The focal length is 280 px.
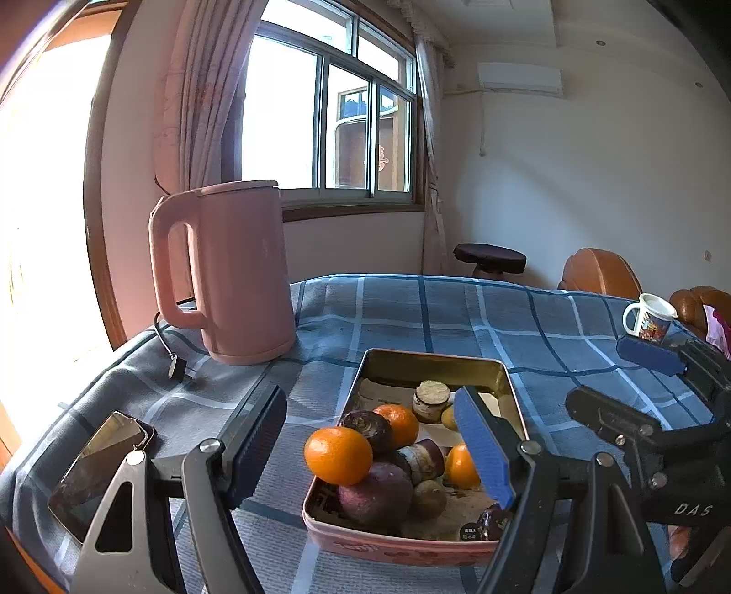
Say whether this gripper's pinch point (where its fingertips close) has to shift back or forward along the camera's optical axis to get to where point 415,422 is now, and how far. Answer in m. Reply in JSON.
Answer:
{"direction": "forward", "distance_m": 0.088}

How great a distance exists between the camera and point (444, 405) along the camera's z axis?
0.245 metres

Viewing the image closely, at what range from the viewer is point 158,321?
1.243ft

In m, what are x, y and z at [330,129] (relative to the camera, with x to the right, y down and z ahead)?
(-0.221, -1.082, 1.376)

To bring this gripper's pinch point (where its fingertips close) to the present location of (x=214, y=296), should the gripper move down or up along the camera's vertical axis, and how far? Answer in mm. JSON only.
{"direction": "up", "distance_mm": 57}

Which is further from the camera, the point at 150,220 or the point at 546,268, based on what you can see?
the point at 546,268

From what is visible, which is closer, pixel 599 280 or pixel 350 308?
pixel 350 308

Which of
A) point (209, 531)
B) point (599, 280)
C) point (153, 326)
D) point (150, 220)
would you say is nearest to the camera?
point (209, 531)

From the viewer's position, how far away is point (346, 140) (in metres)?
1.530

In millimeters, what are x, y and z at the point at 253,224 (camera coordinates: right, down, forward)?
(-132, -105, 293)

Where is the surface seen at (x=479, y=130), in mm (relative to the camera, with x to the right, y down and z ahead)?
(1035, -1719, 2054)

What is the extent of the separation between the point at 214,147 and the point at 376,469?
1.000m

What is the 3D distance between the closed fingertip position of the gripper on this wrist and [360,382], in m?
0.151

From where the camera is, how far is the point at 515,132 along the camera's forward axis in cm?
187.2

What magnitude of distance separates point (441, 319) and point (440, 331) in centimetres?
2.6

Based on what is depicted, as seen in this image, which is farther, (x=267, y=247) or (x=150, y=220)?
(x=267, y=247)

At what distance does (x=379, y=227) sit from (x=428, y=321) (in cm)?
158.0

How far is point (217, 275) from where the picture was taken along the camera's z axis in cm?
29.2

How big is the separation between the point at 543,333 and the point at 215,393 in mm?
488

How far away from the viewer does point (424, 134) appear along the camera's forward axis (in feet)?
6.675

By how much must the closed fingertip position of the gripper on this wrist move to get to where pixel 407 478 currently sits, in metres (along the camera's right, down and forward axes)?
(0.026, 0.071, 0.028)

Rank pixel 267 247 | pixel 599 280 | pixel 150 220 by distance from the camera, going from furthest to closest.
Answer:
pixel 599 280
pixel 267 247
pixel 150 220

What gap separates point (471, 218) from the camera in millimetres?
2446

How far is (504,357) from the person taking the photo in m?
0.346

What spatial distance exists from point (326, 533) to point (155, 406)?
242 mm

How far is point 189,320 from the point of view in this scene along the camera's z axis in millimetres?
294

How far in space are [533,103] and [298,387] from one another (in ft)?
9.345
